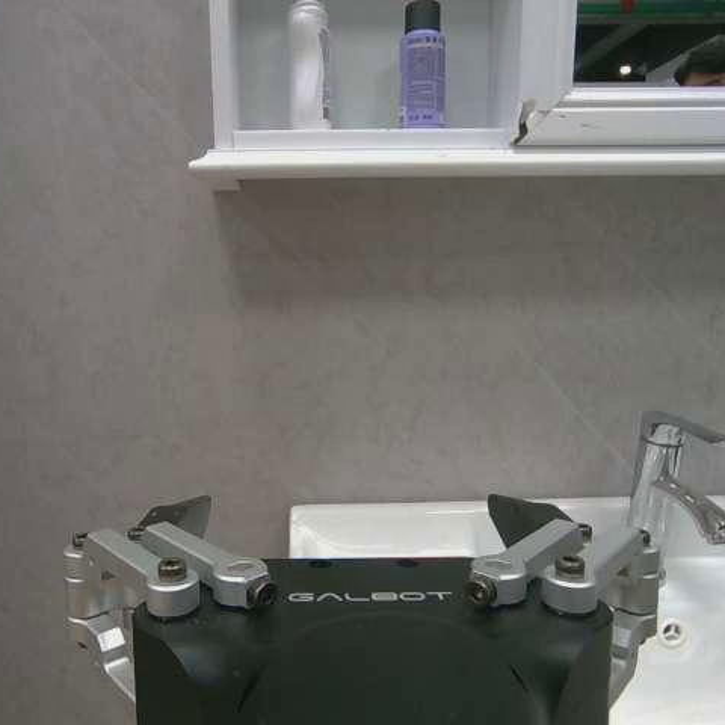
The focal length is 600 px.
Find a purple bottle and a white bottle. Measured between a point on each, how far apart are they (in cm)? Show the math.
Purple bottle: pixel (423, 44), depth ≈ 55.4 cm
White bottle: pixel (308, 37), depth ≈ 55.8 cm
Difference across the image ≈ 10.8 cm
Depth difference = 55.8 − 55.4 = 0.4 cm
Straight-line distance = √(difference across the image² + depth difference²) = √(10.8² + 0.4²) = 10.8 cm
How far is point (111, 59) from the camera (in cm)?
63.2
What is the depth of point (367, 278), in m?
0.67
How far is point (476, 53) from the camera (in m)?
0.63
